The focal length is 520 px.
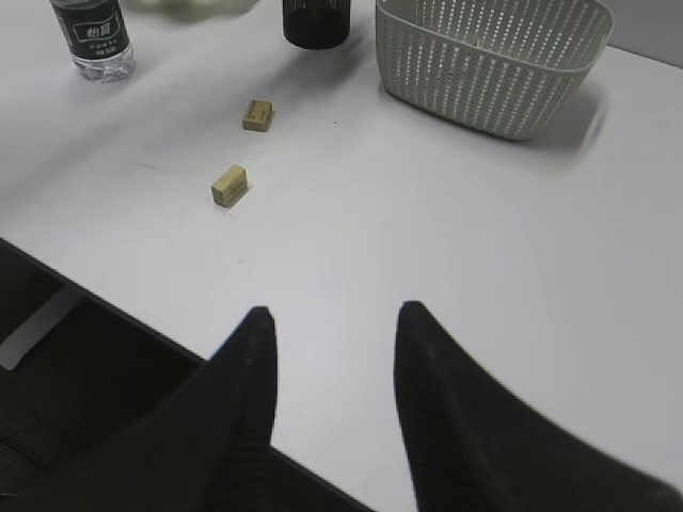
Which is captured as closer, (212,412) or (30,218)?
(212,412)

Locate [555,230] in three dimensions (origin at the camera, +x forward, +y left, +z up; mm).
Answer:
(440, -176, 4)

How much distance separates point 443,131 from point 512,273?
171mm

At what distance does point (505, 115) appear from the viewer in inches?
19.00

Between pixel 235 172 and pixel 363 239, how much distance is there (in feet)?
0.399

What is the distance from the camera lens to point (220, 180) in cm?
43.3

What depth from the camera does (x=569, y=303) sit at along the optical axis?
1.296 feet

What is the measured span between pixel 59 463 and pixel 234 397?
1097 mm

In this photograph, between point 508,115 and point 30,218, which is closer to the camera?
point 30,218

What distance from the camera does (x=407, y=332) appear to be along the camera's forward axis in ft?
0.346

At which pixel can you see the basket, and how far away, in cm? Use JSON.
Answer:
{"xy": [491, 64], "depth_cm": 44.8}

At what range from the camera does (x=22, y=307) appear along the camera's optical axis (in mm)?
1165

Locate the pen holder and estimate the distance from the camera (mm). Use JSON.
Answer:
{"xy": [317, 24], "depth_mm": 574}

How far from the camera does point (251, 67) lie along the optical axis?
22.38 inches

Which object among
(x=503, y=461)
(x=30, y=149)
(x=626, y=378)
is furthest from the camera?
(x=30, y=149)

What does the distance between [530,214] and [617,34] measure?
317 mm

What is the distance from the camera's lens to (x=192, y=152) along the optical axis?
48.5 centimetres

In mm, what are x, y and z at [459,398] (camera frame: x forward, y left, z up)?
(81, -18, -25)

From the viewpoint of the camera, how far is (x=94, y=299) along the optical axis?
390 millimetres

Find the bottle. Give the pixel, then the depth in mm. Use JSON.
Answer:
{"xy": [94, 36], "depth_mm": 504}
